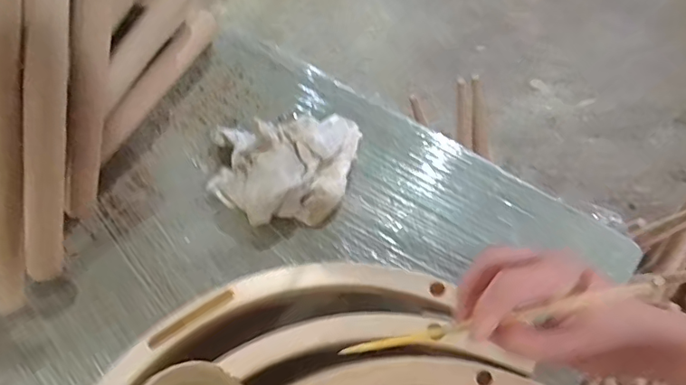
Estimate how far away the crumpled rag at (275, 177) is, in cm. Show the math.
Opposite edges: (211, 136), (362, 136)
Actual size: about 19.1 cm
Size in the image = 362 - 211 = 151 px
Focal length: about 510 px
Distance = focal length * actual size / size in the image = 510 * 19.1 / 151 = 64.5 cm
